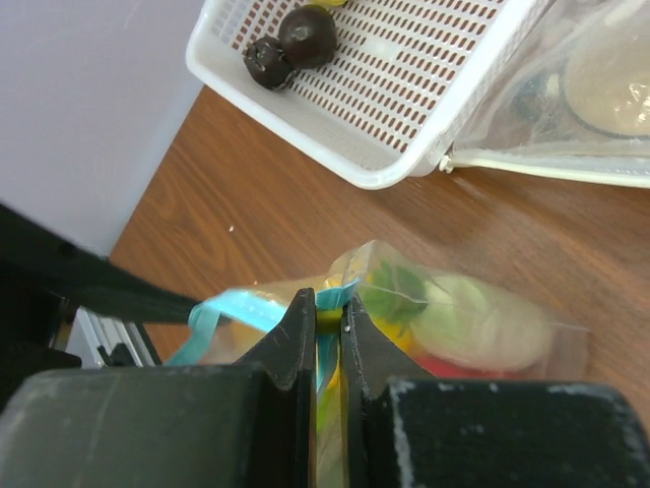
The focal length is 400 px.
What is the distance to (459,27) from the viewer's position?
378 millimetres

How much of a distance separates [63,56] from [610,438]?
2.175 ft

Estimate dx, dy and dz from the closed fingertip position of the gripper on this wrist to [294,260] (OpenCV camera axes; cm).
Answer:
(-4.3, -0.6, 30.6)

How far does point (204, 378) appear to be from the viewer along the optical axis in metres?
0.033

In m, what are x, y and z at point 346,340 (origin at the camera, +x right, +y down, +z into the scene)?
(0.003, 0.022, 0.098)

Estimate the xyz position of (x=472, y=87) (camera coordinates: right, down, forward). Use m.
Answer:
(0.091, -0.106, 0.260)

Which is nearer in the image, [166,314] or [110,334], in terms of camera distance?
[166,314]

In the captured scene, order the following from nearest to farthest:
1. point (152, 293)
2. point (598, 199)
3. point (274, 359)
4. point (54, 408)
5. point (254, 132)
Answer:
1. point (54, 408)
2. point (274, 359)
3. point (152, 293)
4. point (598, 199)
5. point (254, 132)

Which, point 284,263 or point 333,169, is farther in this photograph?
point 284,263

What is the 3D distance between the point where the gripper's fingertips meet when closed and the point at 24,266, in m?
0.119

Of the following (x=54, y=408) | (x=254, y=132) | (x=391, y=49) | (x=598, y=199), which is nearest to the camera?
(x=54, y=408)

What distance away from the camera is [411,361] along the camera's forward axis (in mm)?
84

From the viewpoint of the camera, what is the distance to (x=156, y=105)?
2.026ft

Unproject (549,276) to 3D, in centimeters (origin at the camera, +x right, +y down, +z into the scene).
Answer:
(16.9, 2.0, 30.8)

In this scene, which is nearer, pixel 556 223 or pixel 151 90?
pixel 556 223

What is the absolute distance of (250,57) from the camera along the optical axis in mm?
464

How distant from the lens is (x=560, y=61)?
0.249 metres

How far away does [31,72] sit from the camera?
1.644ft

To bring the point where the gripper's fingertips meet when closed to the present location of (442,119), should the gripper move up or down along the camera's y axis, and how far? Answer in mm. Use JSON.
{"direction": "up", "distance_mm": 105}

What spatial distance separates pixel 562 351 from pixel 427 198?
0.556ft

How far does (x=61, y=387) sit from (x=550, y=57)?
31.0 cm

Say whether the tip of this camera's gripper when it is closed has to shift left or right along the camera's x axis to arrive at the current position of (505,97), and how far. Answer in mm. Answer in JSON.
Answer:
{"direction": "right", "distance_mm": 123}

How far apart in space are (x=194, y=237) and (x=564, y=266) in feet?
1.497

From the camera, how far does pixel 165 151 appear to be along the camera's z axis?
648 mm

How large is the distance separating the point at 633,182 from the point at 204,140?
53.9cm

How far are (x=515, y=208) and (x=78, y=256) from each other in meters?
0.308

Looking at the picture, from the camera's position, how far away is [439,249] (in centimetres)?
36.1
